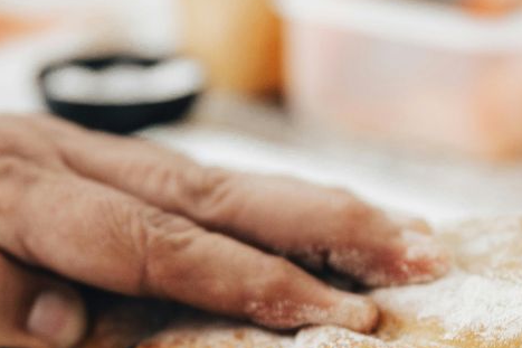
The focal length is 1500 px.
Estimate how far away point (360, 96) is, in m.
0.638
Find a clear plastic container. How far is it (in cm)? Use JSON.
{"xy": [462, 48], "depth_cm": 58.6}
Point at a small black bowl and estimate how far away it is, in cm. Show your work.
Position in the image: (117, 110)
Opposite edges: (39, 90), (192, 104)
Size in the image = √((192 - 39)² + (104 - 90)²) = 154 px
True size ≈ 6.4 cm
Distance from the camera = focal length × true size / size in the image = 1500 × 6.4 / 154 = 62.3 cm
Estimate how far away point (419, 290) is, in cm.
39.8
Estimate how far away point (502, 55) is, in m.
0.586
